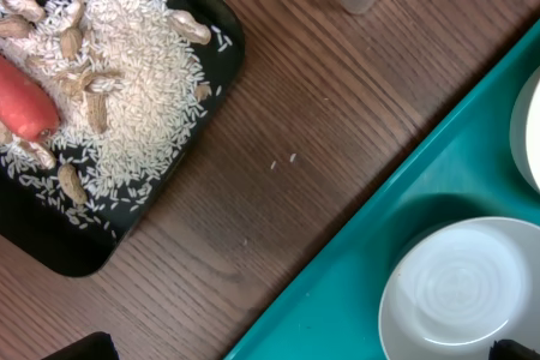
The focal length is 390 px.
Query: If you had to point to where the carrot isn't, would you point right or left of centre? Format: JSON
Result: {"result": "right"}
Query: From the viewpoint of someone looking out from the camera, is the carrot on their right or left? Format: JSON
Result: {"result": "left"}
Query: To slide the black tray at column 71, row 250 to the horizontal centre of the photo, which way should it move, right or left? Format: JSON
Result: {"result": "right"}
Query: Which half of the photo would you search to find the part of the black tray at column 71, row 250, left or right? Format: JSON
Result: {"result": "left"}
